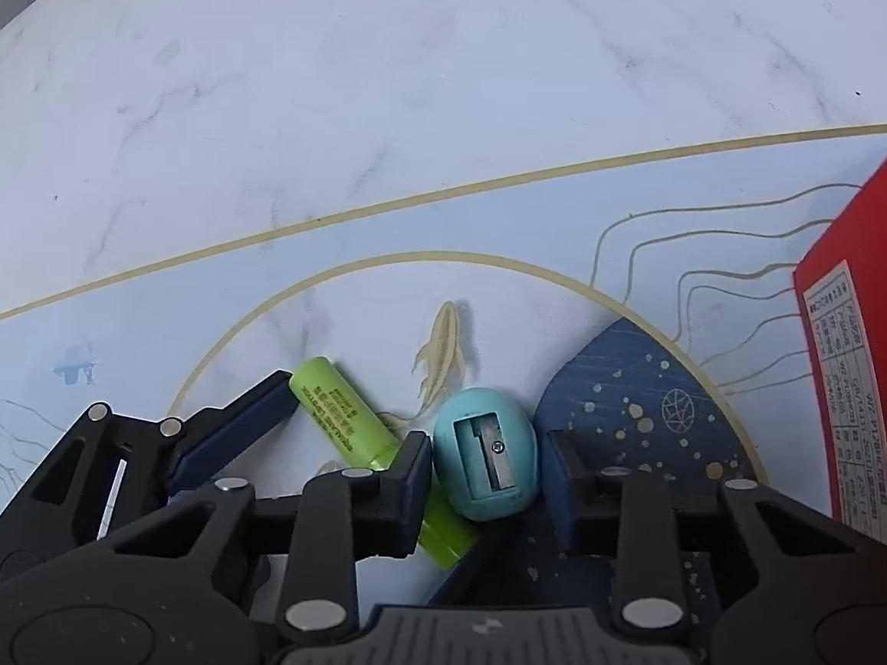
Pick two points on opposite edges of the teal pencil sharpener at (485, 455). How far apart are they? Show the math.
Actual span ≈ 3.5 cm
Opposite edges: (485, 389), (485, 521)
Apparent span = 521 - 389 = 132 px
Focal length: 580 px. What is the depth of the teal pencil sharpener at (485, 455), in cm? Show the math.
Distance = focal length · actual span / apparent span = 580 · 3.5 / 132 = 15.4 cm
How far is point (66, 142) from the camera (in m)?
0.271
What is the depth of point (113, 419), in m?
0.154
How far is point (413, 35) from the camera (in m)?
0.223
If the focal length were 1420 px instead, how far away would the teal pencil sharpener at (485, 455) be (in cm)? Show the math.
Distance = focal length · actual span / apparent span = 1420 · 3.5 / 132 = 37.7 cm
